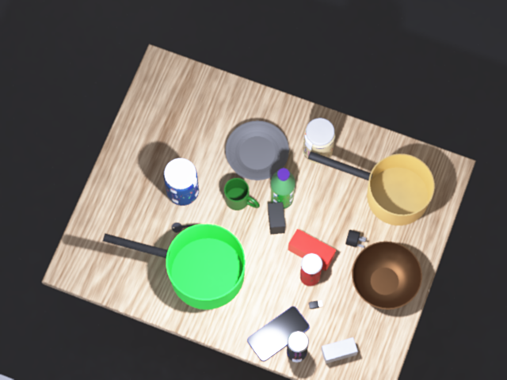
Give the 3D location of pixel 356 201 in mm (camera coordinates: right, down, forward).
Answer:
(274, 30, 3559)

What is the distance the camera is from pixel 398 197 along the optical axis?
3.56m

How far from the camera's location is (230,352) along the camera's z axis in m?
3.43

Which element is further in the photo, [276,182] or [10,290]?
[10,290]

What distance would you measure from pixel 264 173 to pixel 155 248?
1.252ft

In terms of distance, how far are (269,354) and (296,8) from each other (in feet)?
5.15

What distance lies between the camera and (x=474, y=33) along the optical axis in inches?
179.53

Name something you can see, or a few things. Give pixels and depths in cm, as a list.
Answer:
- jar (318,138): 345.9 cm
- pot (200,264): 350.0 cm

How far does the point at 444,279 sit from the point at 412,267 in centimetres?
84.9

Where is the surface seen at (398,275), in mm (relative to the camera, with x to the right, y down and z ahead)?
(376, 221, 3489)

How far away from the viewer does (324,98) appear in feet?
14.71

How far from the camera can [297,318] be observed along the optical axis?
3.45 metres

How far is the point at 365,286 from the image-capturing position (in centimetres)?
347.3

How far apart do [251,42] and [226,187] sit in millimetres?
1150

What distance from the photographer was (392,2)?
15.084 feet

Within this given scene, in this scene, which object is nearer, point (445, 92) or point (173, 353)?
point (173, 353)

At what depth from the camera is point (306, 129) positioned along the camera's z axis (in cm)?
346.7

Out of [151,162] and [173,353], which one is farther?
[173,353]
